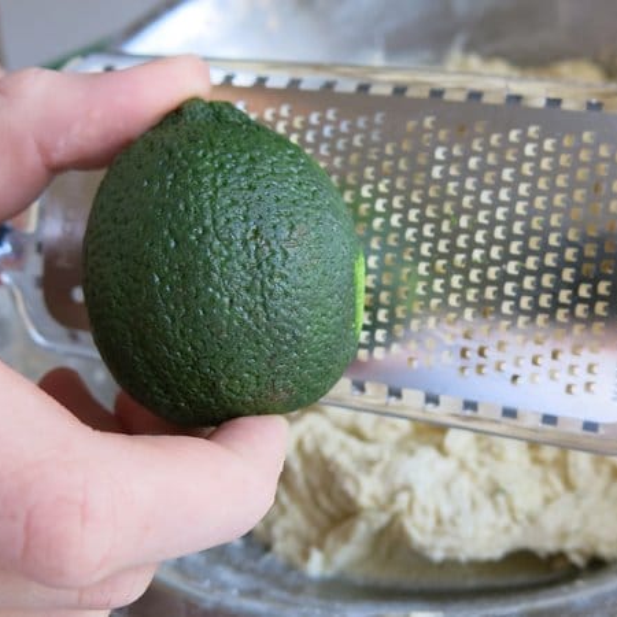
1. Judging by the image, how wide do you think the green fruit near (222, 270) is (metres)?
0.052 m
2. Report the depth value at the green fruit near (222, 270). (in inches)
About 8.7 in.
